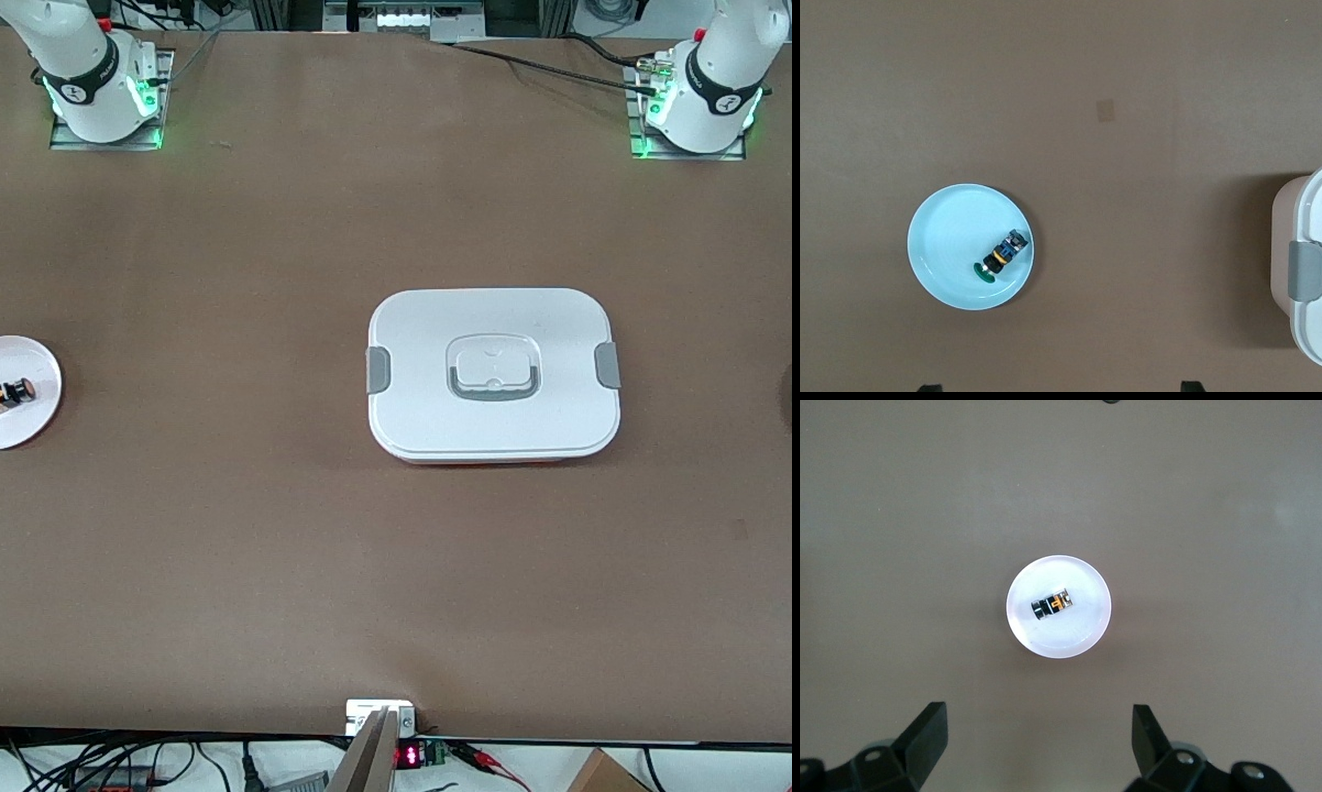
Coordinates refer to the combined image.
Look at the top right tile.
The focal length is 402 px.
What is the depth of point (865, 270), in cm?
60.6
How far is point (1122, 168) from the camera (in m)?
0.566
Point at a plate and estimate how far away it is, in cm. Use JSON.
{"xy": [947, 259], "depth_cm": 59.4}
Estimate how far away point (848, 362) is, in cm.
63.0
